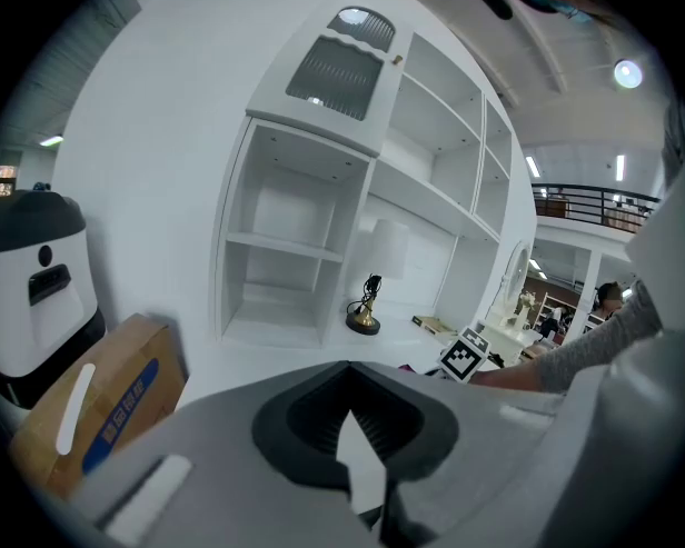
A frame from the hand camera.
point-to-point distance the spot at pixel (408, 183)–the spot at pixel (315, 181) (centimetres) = 30.6
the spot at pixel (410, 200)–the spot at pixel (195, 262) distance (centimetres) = 78.7
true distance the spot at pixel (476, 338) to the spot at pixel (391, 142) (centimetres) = 72.8
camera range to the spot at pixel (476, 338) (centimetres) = 24.4
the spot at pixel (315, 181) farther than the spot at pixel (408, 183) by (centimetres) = 11.2
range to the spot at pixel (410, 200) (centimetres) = 54.7
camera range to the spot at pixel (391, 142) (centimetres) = 56.6
